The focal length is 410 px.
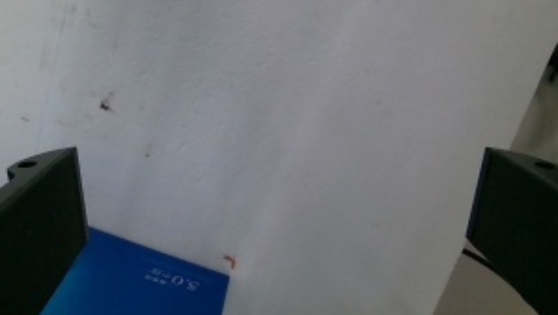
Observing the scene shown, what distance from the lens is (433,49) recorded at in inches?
10.14

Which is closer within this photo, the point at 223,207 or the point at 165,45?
the point at 165,45

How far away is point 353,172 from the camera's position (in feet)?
0.89

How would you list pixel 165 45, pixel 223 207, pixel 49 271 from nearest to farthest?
pixel 49 271 → pixel 165 45 → pixel 223 207

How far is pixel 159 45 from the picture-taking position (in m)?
0.25

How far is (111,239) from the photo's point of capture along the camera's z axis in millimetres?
270

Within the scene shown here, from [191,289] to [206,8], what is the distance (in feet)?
0.58

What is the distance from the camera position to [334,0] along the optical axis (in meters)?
0.25

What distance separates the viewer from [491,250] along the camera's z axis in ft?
0.32

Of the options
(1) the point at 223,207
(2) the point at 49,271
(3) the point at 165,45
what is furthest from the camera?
(1) the point at 223,207

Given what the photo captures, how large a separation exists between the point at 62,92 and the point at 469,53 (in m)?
0.26

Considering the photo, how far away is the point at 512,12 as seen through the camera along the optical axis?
0.26 m

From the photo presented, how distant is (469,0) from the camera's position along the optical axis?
0.829 ft

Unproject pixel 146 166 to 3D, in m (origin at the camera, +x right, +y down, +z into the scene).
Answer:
(-0.090, 0.006, 0.267)

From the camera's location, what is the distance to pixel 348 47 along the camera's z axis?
256 mm

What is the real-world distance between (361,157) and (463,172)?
67 millimetres

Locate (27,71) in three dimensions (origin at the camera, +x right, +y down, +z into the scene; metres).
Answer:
(-0.168, -0.057, 0.254)

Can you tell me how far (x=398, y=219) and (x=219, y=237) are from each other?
0.12 metres

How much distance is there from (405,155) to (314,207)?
2.67 inches

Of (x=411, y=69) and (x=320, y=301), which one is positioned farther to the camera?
(x=320, y=301)

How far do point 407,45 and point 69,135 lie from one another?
22.7 centimetres

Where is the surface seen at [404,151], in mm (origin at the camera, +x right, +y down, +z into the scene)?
(80, -4, 270)
